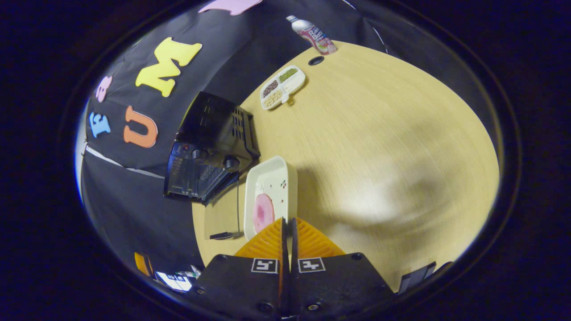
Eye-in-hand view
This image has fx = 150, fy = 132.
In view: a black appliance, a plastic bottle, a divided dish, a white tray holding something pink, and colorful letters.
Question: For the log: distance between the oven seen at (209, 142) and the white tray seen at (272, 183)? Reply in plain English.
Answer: The vector from the oven seen at (209, 142) to the white tray seen at (272, 183) has a length of 14.9cm.

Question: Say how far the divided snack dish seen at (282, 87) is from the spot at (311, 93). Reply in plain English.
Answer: The straight-line distance between the divided snack dish seen at (282, 87) and the spot at (311, 93) is 10.0cm.

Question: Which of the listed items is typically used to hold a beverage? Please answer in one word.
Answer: Bottle

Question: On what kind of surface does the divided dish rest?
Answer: A light wood-toned tabletop

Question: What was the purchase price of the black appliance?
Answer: It cannot be determined from the photo.

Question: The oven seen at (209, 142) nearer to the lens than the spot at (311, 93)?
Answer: Yes.

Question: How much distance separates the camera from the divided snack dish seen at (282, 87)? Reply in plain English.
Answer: The z-distance from the camera to the divided snack dish seen at (282, 87) is 32.8cm.

